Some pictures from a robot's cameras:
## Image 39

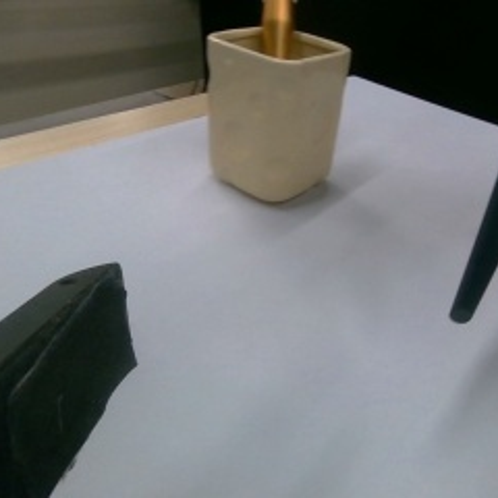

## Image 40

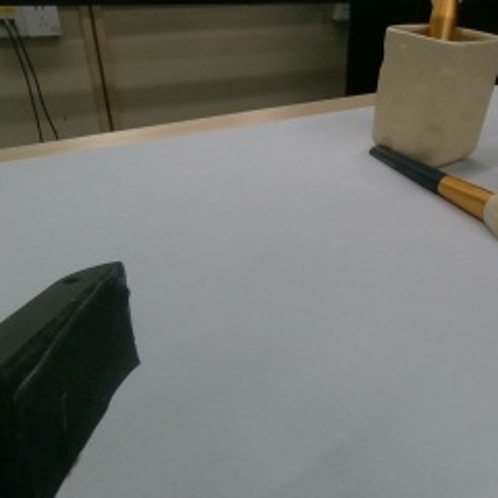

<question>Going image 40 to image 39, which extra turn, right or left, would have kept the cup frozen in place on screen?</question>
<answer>Left</answer>
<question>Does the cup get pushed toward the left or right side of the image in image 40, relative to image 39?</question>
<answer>Right</answer>
